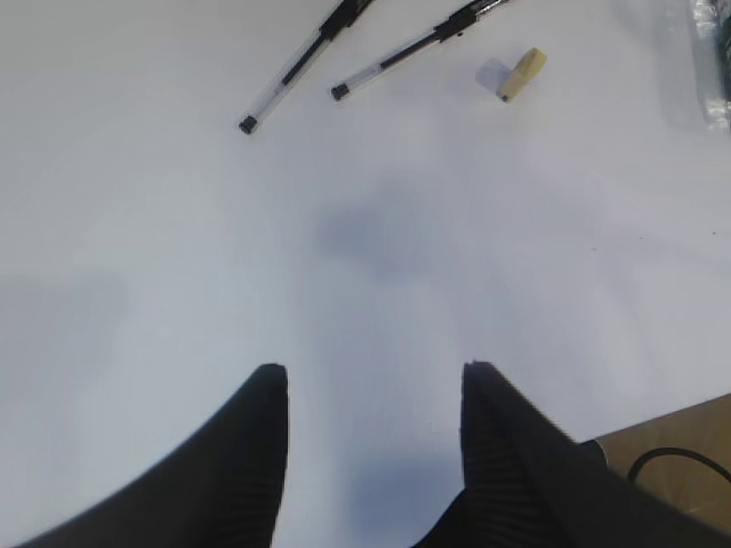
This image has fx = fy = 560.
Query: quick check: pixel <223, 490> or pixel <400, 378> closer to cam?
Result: That's pixel <223, 490>.
